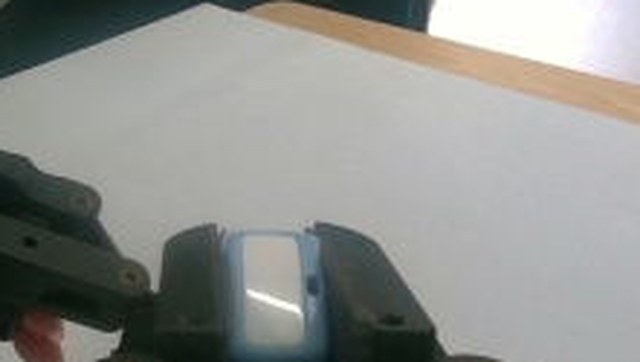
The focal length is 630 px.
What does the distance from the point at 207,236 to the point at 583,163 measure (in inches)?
11.72

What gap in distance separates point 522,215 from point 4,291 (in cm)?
26.2

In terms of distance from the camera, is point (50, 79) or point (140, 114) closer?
point (140, 114)

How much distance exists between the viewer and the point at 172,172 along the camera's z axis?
0.362 m

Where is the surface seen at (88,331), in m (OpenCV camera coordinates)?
(-0.099, 0.064, 0.254)

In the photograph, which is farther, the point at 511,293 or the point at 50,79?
the point at 50,79

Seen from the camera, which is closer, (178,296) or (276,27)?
(178,296)

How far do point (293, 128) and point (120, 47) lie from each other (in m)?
0.210

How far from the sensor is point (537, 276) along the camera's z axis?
0.289 meters

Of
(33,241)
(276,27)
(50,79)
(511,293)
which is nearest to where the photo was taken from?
(33,241)

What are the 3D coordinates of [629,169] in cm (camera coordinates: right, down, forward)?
(15.8, -0.5, 36.2)

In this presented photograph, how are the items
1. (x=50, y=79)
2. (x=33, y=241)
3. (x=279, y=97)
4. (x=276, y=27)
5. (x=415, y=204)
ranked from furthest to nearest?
1. (x=276, y=27)
2. (x=50, y=79)
3. (x=279, y=97)
4. (x=415, y=204)
5. (x=33, y=241)

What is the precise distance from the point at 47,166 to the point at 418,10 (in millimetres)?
1354

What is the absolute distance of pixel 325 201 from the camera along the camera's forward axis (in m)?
0.338

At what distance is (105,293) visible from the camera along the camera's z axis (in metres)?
0.121

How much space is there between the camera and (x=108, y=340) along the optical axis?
25.0 cm

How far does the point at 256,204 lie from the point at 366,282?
0.780ft

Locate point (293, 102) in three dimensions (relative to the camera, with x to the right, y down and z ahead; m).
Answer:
(-0.019, -0.052, 0.435)

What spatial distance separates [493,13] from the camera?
1.677m

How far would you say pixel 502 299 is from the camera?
276mm

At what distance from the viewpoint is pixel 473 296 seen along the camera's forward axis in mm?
278

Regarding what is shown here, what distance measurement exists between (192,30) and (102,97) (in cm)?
13.6

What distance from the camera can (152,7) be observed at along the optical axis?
4.058 ft
